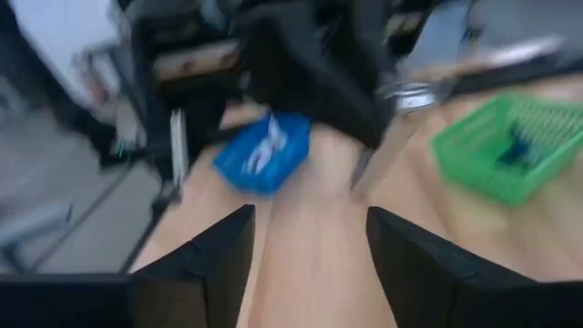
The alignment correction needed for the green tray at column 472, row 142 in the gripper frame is 0.24 m right and 0.05 m down.
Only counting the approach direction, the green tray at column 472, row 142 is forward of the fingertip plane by 0.28 m.
